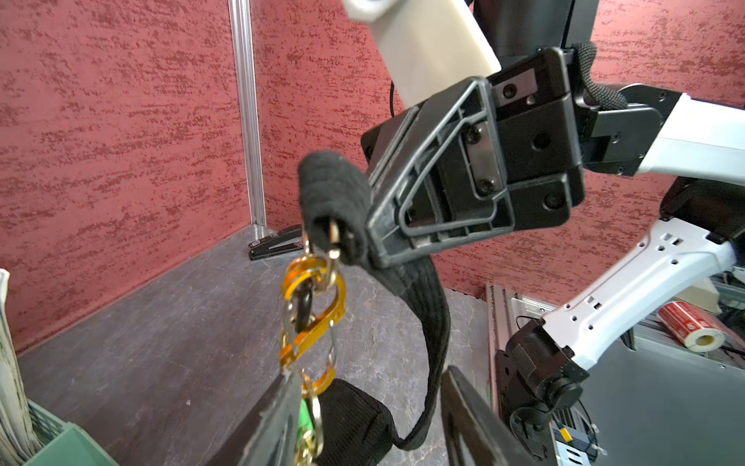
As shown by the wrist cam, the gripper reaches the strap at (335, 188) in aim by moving up.
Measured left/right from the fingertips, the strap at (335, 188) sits 0.8cm to the left.
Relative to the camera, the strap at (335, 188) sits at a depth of 6.3cm.
